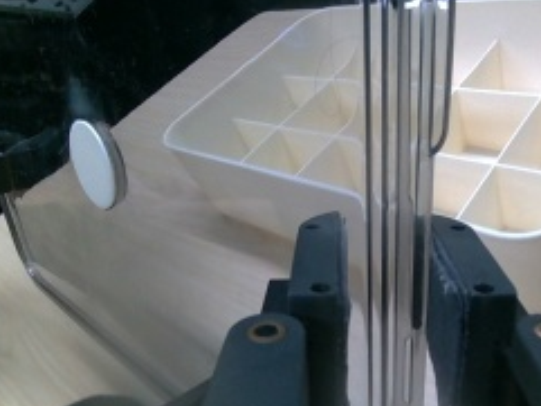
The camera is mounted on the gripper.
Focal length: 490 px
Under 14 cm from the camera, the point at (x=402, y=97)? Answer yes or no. Yes
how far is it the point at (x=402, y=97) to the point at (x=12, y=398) Approximately 37.2 cm
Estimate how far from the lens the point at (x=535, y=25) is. Approximately 30.6 cm
